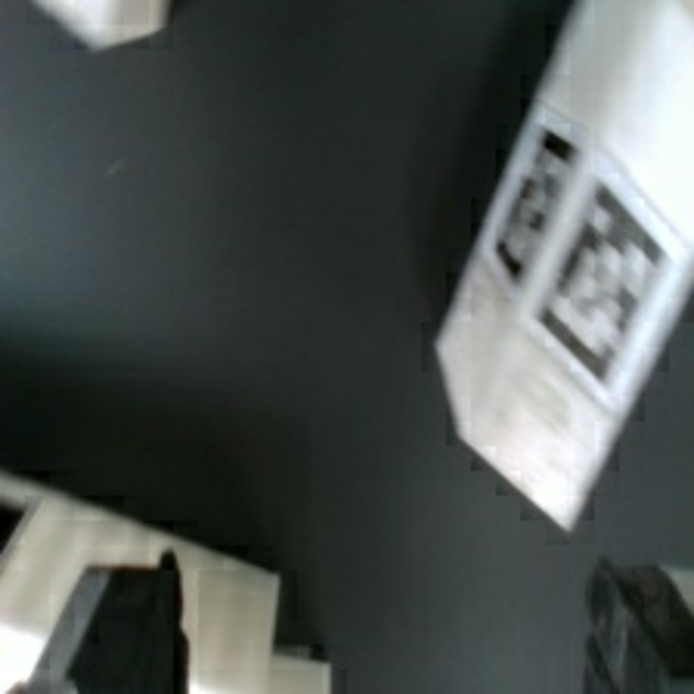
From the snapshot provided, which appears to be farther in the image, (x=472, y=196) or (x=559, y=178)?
(x=472, y=196)

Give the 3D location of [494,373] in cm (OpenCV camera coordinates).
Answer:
(3.2, 0.4, 11.2)

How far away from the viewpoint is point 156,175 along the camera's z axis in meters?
0.125

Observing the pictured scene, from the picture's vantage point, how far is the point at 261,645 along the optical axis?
13.2 centimetres

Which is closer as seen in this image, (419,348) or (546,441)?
(546,441)

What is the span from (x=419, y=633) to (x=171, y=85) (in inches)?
4.58

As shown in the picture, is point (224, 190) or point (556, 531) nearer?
point (224, 190)

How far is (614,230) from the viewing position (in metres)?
0.101

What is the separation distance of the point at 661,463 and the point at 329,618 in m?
0.104

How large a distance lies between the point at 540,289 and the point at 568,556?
0.231 feet

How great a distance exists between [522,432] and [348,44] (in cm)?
6.6

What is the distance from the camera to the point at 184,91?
4.76 inches

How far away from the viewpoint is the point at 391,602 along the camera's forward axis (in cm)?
15.5

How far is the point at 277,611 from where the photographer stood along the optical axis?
0.507 feet

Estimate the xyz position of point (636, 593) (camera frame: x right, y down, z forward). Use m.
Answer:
(0.043, 0.022, 0.075)

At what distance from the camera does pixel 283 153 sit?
0.125 metres

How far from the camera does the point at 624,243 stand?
0.101 m

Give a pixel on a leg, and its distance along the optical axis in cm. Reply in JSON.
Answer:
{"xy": [559, 295], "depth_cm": 10.5}
